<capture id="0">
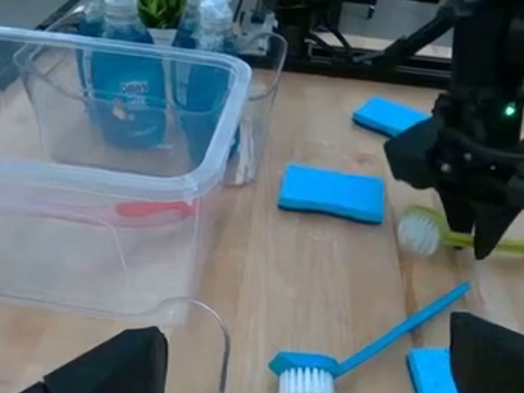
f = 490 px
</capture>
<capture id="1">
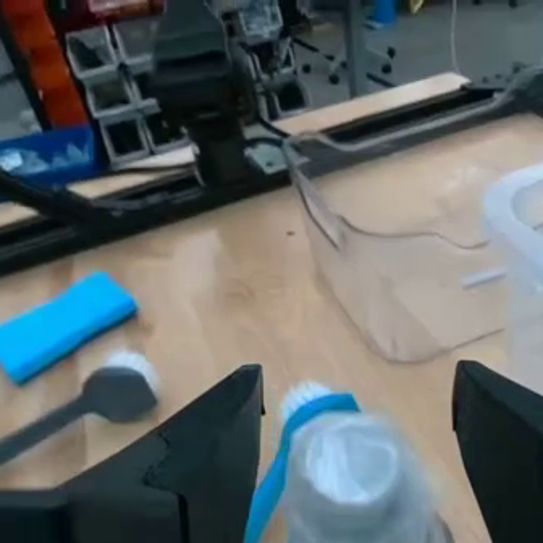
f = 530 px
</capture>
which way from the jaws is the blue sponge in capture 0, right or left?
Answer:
right
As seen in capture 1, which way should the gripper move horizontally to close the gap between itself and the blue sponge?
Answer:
left
